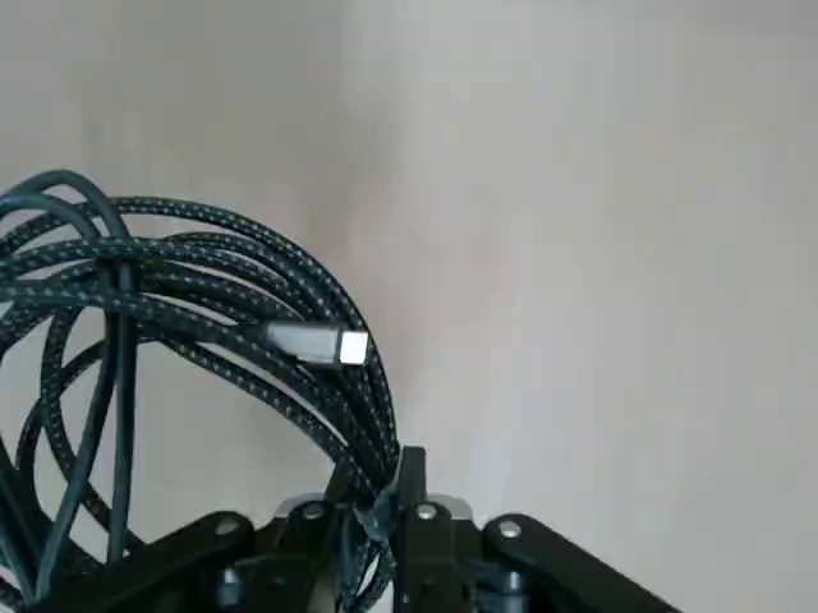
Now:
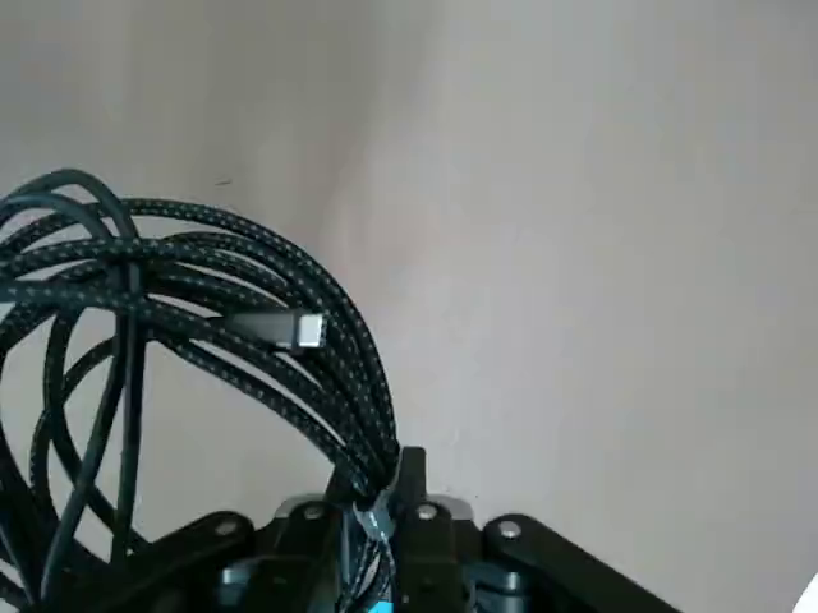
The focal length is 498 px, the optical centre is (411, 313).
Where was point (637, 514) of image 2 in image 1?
[701, 585]
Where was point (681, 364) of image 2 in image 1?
[732, 411]
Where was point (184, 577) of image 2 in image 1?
on the gripper
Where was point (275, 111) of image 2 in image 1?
[259, 174]
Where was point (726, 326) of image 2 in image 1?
[776, 364]
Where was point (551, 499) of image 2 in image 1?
hidden
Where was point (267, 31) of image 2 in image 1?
[246, 88]
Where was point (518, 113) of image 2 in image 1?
[529, 154]
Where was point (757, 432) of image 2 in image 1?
out of view
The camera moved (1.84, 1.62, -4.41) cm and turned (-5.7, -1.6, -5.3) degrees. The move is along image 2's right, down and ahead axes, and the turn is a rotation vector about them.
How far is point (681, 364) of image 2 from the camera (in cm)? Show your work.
Match in image 1: (732, 411)
Lens distortion: small
Corrected for the turn = (732, 411) rotated by (5.7, 1.6, 5.3) degrees = (738, 391)
Parallax in x = 738 - 681 = 57 px
Pixels from centre = 738 - 411 = 327 px
Depth = (focal length × move right - pixels from centre × move ahead) / parallax = (498 × 1.84 - 327 × (-4.41)) / 57 = (916.32 - (-1442.07)) / 57 = 2358.39 / 57 = 41.4 cm
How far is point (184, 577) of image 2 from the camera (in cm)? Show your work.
Match in image 1: it moves with the camera, so can't triangulate
Depth ≈ 9.1 cm
